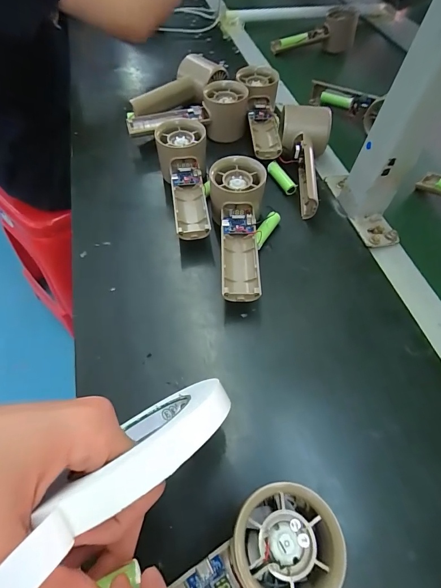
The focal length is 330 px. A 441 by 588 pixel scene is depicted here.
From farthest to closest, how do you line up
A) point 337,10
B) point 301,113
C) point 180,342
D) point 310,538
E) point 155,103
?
point 337,10 > point 155,103 > point 301,113 > point 180,342 > point 310,538

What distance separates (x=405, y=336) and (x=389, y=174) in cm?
15.6

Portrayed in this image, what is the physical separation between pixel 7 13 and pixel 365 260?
728mm

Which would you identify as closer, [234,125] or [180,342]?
[180,342]

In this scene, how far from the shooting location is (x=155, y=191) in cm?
40.4

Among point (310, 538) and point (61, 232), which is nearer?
point (310, 538)

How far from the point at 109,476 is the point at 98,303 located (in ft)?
0.648

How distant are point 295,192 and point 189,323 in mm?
206

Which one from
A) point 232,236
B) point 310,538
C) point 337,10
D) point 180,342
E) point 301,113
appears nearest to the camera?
point 310,538

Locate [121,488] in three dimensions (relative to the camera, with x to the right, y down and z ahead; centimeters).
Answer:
(-4.2, 8.2, 14.1)

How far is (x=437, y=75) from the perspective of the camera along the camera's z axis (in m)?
0.254

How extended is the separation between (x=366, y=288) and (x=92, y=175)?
371 mm

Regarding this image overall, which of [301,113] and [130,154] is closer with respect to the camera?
[301,113]

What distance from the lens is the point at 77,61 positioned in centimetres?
75.6

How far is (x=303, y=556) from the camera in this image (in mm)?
180

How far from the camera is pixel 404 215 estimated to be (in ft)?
1.341

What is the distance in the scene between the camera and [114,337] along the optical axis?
0.298 m

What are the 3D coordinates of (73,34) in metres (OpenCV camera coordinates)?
(-0.300, -0.532, 0.681)

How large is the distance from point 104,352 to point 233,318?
0.118m

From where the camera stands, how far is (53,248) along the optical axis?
80.9 cm

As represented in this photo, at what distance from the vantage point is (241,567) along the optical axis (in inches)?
6.89

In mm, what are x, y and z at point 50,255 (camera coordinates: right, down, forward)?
(-425, -96, 833)

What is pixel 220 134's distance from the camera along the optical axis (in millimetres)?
447
